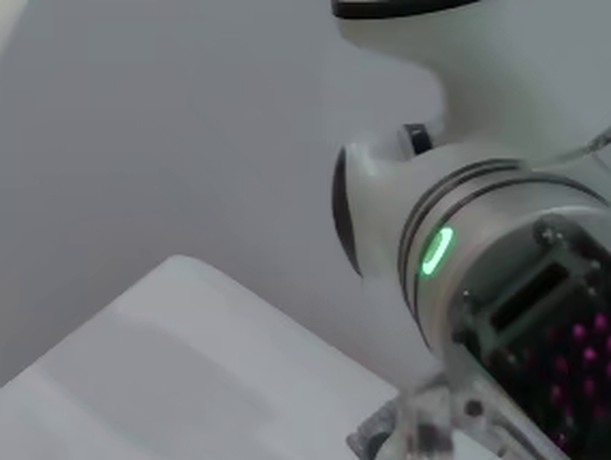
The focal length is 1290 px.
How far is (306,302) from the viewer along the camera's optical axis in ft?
2.53

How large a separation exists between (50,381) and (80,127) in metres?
0.29

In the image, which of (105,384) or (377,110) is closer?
(105,384)

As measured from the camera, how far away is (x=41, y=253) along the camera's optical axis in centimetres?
80.1

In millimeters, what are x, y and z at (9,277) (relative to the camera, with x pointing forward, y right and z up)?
(809, -188, -30)

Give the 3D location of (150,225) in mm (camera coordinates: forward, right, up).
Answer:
(781, -94, 3)

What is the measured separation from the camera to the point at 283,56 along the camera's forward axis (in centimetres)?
74.3

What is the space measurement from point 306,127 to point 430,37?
1.110ft

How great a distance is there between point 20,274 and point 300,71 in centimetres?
22.3

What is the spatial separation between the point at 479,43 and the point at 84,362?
23.5 cm

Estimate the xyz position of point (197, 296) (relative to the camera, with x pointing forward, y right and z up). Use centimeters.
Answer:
(70.0, -5.8, -3.6)

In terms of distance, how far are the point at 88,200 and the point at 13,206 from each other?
0.168ft

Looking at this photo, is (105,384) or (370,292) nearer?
(105,384)

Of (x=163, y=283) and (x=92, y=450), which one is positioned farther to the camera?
(x=163, y=283)

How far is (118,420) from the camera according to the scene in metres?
0.53

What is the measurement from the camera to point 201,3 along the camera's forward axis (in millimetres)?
746

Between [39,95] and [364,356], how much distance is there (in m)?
0.25

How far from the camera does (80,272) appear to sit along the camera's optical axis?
79.8 cm

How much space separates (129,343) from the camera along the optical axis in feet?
1.96

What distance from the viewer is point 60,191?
789 mm

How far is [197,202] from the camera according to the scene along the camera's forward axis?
772mm
